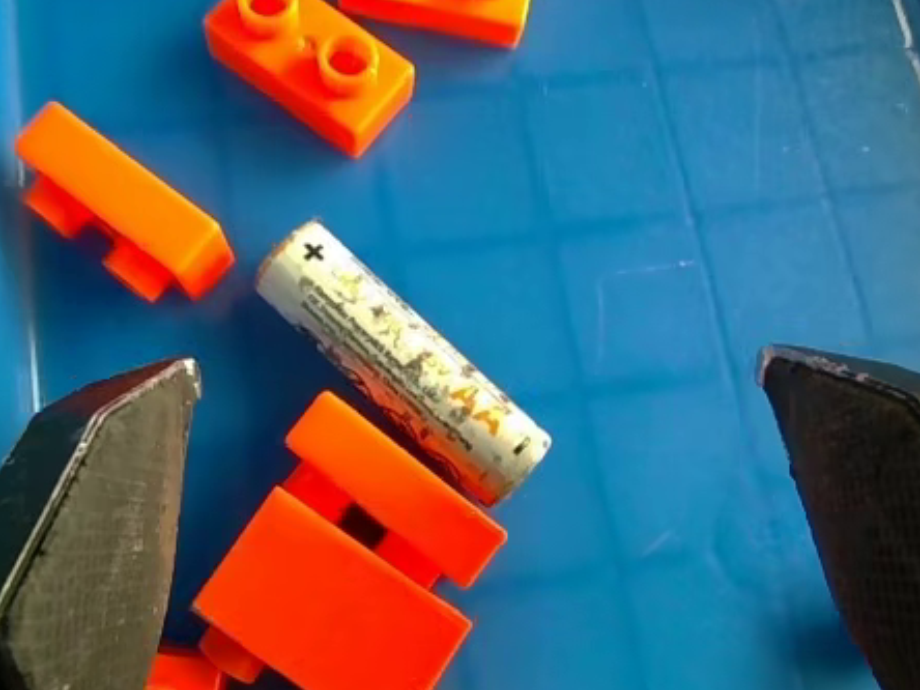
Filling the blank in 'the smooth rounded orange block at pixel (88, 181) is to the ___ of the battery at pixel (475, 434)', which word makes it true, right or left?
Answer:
Left.
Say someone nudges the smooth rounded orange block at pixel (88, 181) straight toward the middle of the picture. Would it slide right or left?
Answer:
Right.
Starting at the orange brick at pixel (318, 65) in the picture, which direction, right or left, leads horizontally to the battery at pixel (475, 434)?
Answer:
Right.
